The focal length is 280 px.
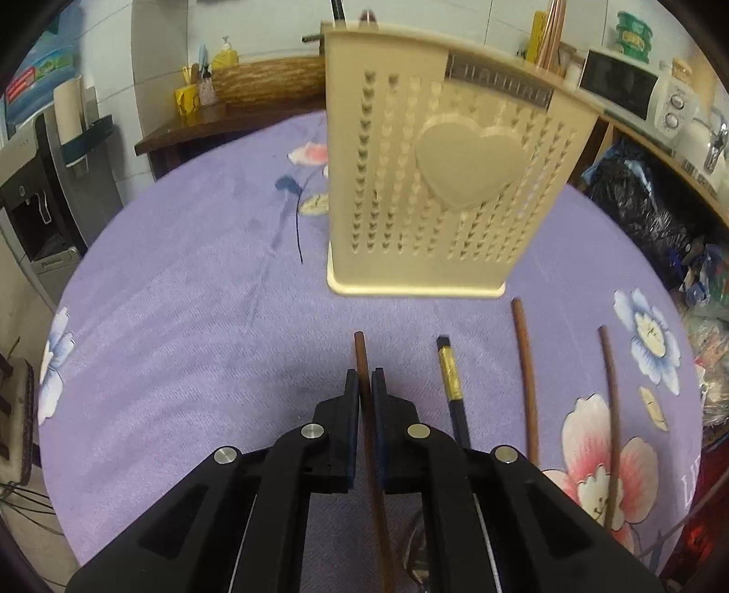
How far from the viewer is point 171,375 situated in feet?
0.432

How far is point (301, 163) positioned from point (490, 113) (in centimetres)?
26.2

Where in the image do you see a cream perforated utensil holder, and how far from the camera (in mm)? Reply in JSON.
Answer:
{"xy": [438, 191], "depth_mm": 127}

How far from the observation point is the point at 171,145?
0.546 meters

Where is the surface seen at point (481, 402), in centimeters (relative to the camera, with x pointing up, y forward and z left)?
(-5.9, 14.0, -6.6)

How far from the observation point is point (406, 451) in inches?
2.78

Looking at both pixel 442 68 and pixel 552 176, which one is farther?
pixel 552 176

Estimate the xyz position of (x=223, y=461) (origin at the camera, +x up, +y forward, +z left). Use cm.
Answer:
(-4.4, 6.0, 3.8)

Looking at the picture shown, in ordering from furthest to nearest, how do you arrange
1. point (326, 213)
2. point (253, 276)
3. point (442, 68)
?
point (326, 213), point (253, 276), point (442, 68)

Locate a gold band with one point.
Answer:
(450,379)

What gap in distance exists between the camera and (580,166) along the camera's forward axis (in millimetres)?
756

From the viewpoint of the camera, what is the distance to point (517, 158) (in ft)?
0.358

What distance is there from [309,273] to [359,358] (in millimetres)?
74

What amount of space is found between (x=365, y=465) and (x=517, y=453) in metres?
0.079

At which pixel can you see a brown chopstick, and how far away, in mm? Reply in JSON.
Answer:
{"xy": [363, 360], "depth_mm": 147}

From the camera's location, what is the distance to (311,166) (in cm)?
30.2

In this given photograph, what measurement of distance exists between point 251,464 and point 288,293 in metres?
0.125

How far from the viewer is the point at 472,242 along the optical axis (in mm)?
154

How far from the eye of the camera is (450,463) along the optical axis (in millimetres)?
61

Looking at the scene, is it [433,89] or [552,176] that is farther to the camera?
[552,176]
